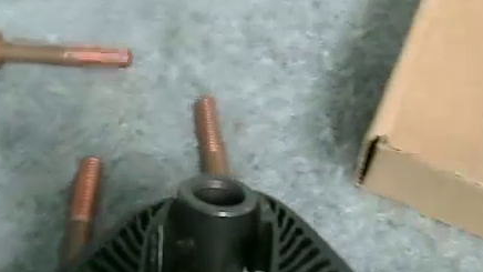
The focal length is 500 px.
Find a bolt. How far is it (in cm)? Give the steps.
Location: (208, 136)
Edge pixels: (196, 139), (222, 134)
Size in the image = sqrt((222 - 196)**2 + (139 - 134)**2) = 26 px
Real size ~ 1.1 cm
Depth = focal length * real size / size in the image = 500 * 1.1 / 26 = 21.2 cm
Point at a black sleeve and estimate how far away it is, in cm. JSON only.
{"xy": [198, 263], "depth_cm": 11.5}
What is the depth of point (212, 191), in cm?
12.6
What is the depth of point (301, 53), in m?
0.24
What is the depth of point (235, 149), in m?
0.21
